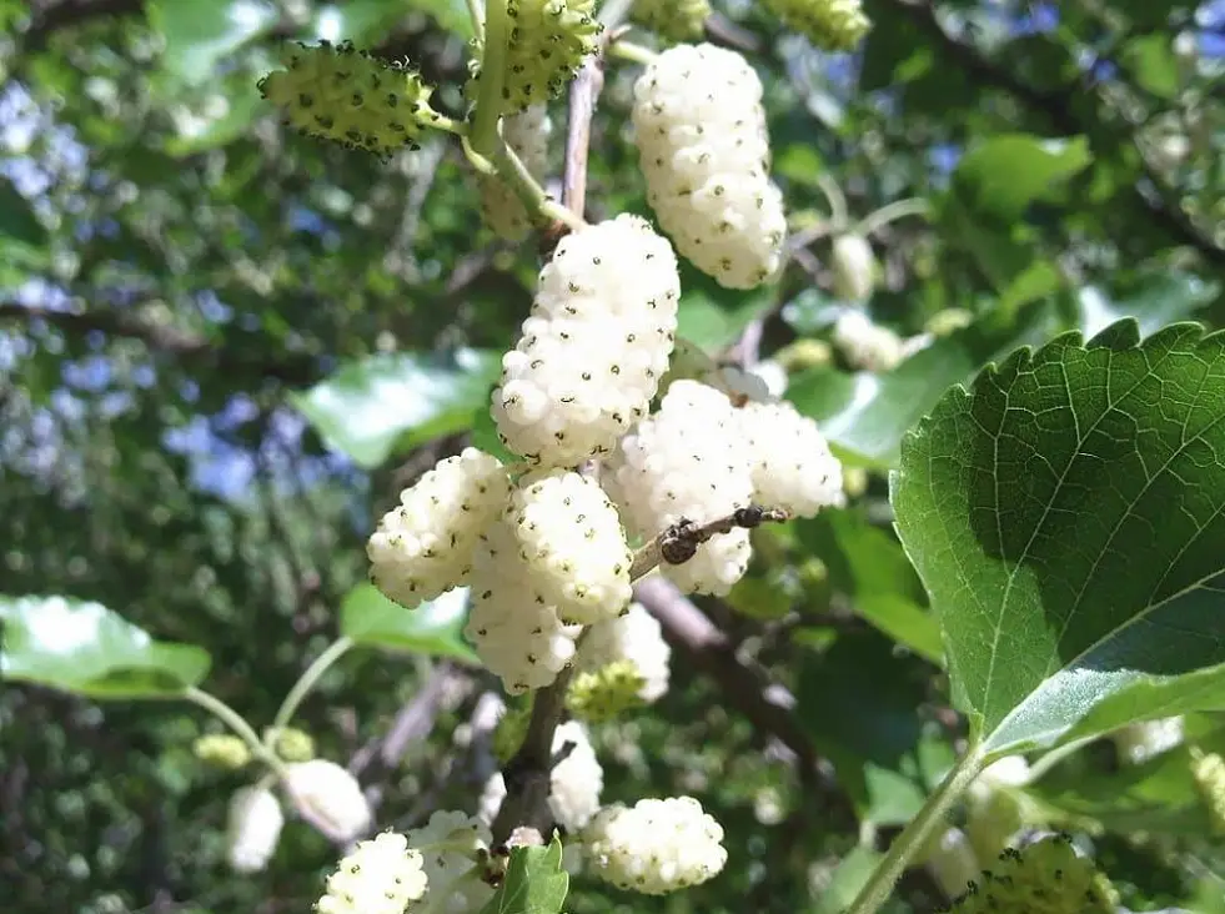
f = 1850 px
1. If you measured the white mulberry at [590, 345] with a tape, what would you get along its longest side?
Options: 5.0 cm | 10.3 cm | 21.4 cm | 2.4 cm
2.4 cm
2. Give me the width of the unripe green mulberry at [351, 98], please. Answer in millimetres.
9 mm
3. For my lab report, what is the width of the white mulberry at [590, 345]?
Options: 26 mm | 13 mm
13 mm
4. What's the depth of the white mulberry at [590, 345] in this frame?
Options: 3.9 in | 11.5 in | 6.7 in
6.7 in
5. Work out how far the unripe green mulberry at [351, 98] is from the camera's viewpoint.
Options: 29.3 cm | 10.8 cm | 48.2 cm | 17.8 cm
17.8 cm
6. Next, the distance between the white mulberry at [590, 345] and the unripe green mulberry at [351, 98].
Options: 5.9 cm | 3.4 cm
3.4 cm
